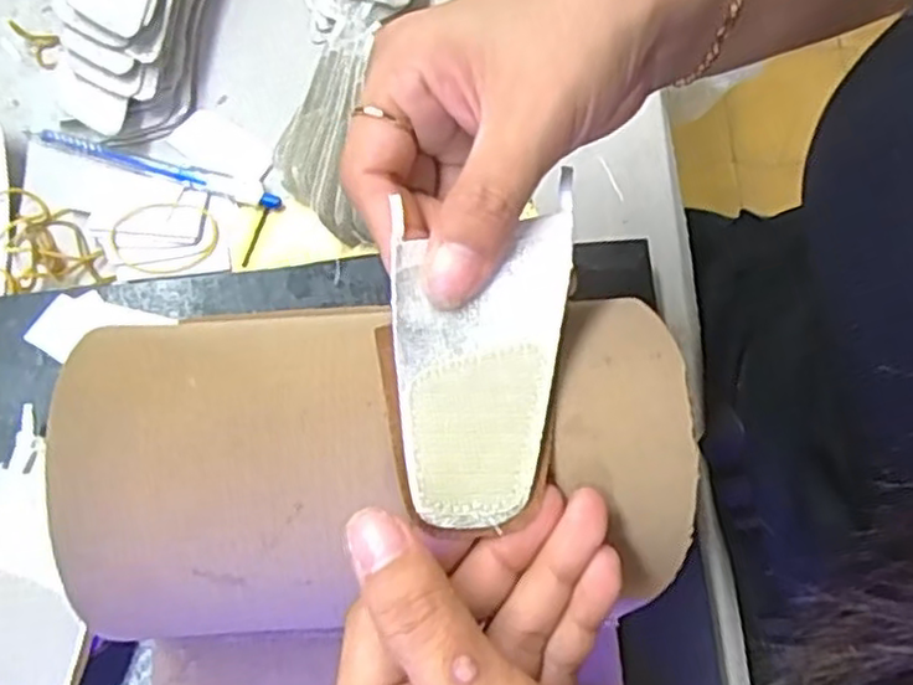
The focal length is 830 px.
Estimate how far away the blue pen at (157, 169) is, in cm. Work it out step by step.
Opposite edges: (34, 134), (282, 203)
Physical span across the line of sight ≈ 12.8 cm
Span in the image = √((282 − 34)² + (203 − 134)²) = 257 px
Distance from the camera = focal length × physical span ÷ span in the image = 830 × 12.8 ÷ 257 = 41.3 cm
